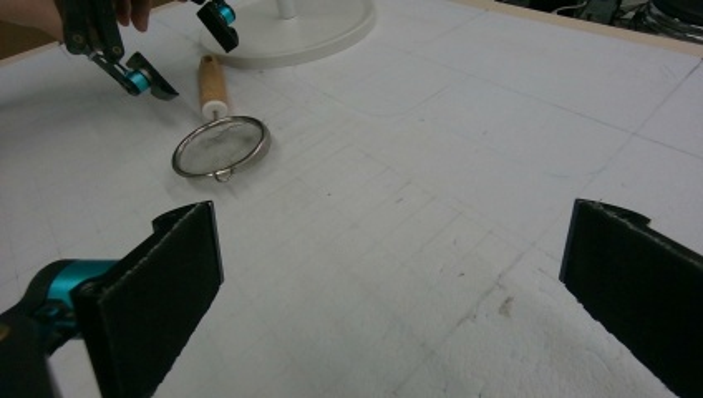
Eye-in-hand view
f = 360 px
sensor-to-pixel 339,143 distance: 0.262 metres
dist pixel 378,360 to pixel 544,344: 0.070 metres
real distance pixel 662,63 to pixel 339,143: 0.265 metres
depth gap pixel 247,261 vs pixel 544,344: 0.049 metres
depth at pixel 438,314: 0.165 metres
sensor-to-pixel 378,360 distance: 0.154 metres
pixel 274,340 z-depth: 0.165 metres
